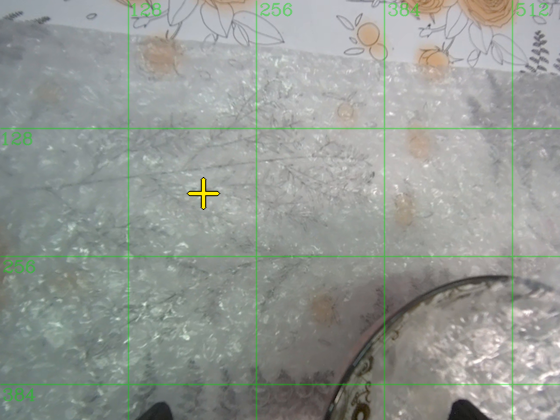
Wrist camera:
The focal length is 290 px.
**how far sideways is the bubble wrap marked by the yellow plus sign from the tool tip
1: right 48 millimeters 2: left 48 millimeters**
2

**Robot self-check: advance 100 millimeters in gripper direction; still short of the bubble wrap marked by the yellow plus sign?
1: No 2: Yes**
1

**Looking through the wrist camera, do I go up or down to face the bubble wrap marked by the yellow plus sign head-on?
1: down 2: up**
2

